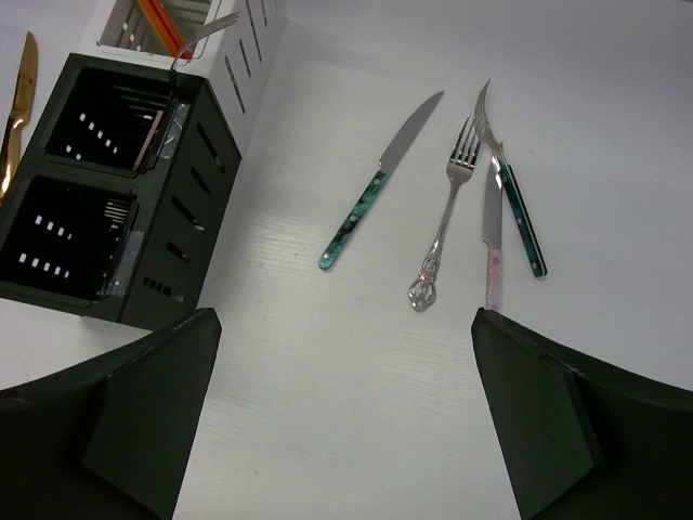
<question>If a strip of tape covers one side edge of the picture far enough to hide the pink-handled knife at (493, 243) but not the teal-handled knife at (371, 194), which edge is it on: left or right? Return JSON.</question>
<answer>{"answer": "right"}</answer>
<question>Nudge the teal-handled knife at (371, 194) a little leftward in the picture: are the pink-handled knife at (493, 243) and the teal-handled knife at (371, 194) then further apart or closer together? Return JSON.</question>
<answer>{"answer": "further apart"}</answer>
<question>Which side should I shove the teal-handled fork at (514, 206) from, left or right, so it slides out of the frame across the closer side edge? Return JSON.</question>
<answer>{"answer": "left"}</answer>
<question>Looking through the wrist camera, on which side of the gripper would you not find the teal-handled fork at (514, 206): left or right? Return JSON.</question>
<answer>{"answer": "left"}</answer>
